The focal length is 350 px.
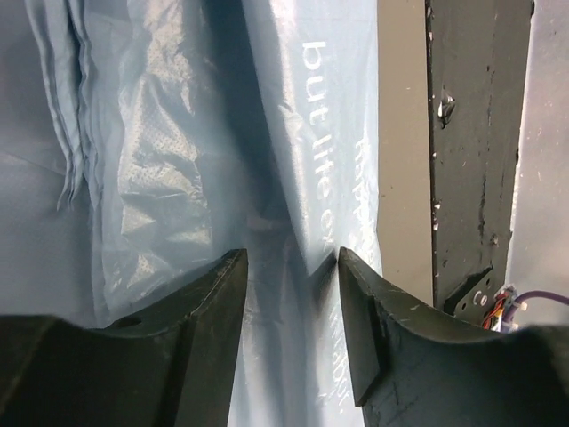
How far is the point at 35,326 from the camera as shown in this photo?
0.035 metres

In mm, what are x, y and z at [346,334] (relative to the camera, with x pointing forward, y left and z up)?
(128, -21, -45)

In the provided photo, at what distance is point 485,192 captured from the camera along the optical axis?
0.277 meters

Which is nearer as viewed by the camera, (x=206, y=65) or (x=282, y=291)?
(x=206, y=65)

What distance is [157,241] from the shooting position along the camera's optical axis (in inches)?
4.95

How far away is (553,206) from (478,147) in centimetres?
21.7

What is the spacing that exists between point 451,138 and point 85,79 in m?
0.213

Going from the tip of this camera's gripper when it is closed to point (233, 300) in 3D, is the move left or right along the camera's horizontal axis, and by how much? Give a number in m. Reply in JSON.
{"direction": "left", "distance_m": 0.020}

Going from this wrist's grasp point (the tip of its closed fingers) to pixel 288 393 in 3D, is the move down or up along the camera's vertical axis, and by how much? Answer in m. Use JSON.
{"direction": "down", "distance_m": 0.076}

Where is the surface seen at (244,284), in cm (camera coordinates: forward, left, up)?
(14.0, 1.8, -2.8)

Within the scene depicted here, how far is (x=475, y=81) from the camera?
0.228m

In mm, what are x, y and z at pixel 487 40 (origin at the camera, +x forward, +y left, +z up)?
(223, -129, 113)

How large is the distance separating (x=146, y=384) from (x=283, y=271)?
4.37 inches

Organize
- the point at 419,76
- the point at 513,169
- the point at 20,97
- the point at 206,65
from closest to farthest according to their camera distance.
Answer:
the point at 20,97, the point at 206,65, the point at 419,76, the point at 513,169

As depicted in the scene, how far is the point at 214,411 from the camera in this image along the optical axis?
0.309ft

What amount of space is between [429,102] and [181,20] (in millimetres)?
154

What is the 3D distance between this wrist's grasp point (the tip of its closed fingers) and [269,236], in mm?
15

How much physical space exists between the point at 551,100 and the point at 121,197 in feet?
1.188

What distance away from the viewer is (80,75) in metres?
0.102

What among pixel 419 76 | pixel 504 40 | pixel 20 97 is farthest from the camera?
pixel 504 40

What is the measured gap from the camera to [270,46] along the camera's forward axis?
10.2 cm

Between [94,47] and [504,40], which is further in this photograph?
[504,40]

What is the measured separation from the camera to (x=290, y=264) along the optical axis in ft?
0.536

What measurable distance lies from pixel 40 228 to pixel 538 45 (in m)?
0.340

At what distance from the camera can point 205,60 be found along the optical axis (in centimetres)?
12.1

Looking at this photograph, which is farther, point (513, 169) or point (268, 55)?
point (513, 169)

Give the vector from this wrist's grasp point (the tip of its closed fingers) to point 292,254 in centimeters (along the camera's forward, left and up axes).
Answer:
(1.2, 0.0, 0.0)
